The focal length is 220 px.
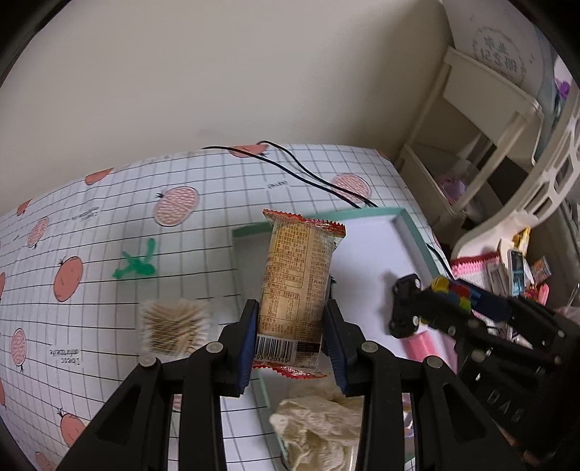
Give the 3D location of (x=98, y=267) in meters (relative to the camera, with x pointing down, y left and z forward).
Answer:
(0.024, 0.242, 0.206)

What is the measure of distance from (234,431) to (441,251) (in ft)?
1.19

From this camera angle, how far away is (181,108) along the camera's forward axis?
282mm

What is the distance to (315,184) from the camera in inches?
12.44

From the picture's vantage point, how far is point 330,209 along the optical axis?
29.7 centimetres

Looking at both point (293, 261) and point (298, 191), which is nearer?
point (293, 261)

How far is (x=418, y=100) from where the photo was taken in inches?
13.18

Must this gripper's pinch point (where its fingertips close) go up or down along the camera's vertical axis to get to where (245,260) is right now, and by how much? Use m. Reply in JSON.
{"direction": "up", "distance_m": 0.023}

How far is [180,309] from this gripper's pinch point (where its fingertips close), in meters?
0.11

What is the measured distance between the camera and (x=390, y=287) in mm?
245

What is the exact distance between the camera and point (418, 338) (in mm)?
198

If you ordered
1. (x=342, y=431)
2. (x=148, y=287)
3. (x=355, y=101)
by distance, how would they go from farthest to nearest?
(x=355, y=101), (x=148, y=287), (x=342, y=431)

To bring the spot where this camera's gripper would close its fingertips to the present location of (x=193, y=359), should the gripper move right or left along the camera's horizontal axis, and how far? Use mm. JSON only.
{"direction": "left", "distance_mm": 35}

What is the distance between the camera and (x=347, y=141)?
1.337ft

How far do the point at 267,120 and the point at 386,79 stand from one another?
9.49 inches

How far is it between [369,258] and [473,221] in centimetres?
44.9

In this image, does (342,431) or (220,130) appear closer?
(342,431)

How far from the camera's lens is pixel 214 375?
0.07 m

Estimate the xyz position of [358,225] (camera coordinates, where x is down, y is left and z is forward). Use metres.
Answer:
(-0.031, -0.091, 0.280)

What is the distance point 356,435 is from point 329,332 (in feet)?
0.42

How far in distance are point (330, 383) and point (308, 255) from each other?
5.08 inches

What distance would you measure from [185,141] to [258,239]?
24.6 cm

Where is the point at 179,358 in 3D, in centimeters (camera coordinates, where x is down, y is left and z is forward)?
(9.2, 9.2, 15.6)

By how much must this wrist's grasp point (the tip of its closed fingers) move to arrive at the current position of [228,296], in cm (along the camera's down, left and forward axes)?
(1.4, 6.2, 8.9)

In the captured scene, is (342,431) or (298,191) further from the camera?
(298,191)

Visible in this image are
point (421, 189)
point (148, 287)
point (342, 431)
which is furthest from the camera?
point (421, 189)

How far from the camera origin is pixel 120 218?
0.803ft
